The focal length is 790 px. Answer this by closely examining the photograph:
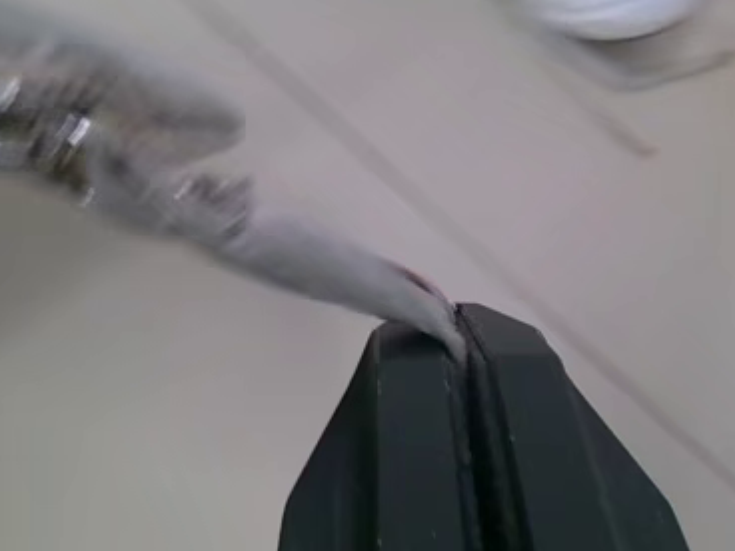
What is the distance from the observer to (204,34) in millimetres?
272

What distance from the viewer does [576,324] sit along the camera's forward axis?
276 mm

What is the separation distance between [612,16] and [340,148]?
146 millimetres

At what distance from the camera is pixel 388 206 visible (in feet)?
0.877

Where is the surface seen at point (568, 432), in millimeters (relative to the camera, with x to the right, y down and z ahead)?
(17, 14, 69)

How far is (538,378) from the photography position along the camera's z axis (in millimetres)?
74

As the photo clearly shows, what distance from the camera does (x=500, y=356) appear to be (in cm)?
7.6

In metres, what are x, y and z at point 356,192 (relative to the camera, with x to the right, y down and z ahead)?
(-0.004, -0.028, 0.264)

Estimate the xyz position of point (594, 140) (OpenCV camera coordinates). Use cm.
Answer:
(9.5, -5.7, 33.2)

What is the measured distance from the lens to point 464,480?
0.067m

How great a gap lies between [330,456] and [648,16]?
1.052 ft

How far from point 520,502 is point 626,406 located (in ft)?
0.719

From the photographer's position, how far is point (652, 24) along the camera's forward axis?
340 mm

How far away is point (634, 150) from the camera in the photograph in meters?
0.340

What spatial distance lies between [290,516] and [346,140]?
0.221 m

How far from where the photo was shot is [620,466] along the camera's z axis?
6.8 centimetres
